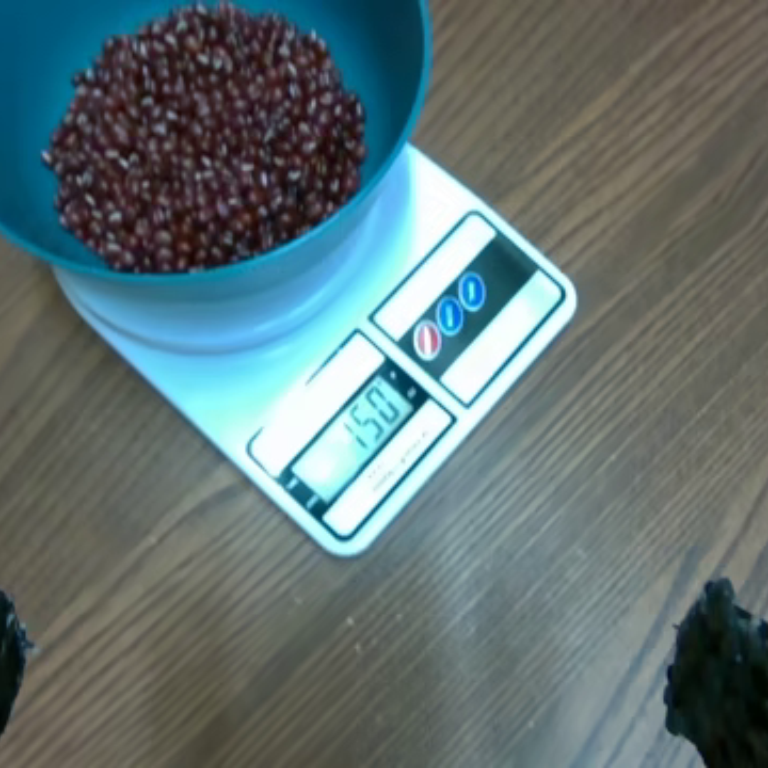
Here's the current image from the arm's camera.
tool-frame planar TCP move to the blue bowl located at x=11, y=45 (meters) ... 0.134 to the left, then 0.074 up
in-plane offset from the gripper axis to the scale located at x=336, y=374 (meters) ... 0.009 to the left, then 0.047 down
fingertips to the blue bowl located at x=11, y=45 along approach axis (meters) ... 0.224
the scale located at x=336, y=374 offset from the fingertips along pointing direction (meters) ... 0.184
